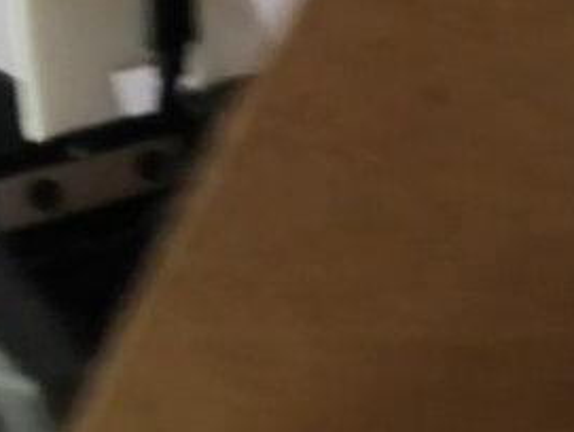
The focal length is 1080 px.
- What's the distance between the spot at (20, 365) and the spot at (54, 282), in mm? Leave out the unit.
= 83
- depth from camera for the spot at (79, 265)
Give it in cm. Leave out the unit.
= 18.9
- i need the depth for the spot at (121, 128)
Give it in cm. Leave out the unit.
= 19.5
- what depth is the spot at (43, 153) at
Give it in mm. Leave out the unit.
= 190
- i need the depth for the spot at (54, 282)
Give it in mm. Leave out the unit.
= 187
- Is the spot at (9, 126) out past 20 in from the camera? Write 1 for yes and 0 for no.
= 0
